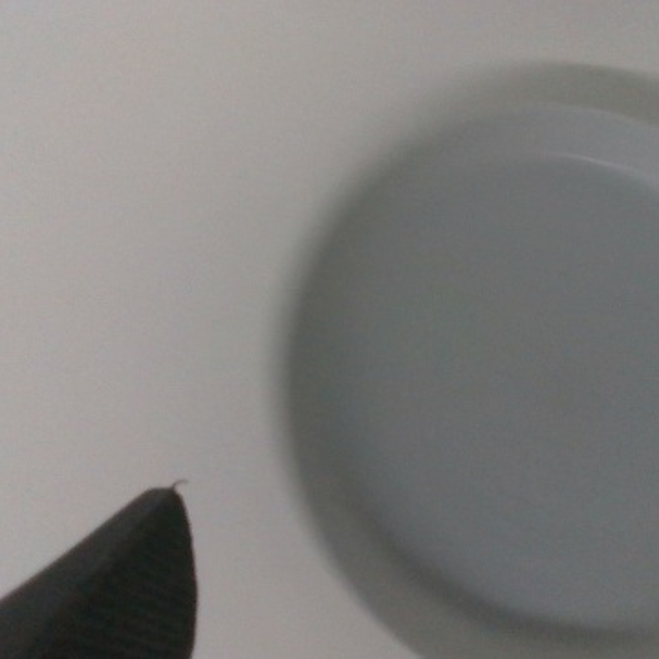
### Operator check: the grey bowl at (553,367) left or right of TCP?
right

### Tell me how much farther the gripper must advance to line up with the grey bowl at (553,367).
~6.4 inches

